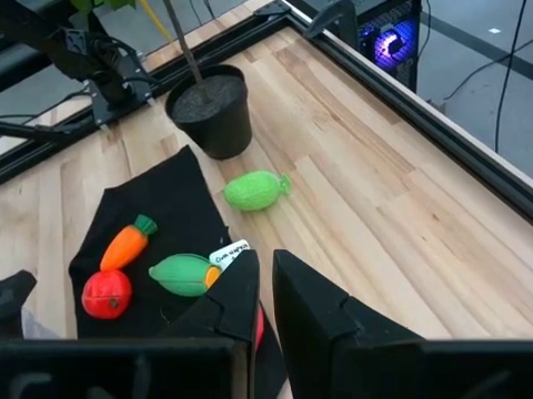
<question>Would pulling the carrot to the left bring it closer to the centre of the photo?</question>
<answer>no</answer>
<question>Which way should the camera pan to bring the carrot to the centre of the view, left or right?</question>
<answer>left</answer>
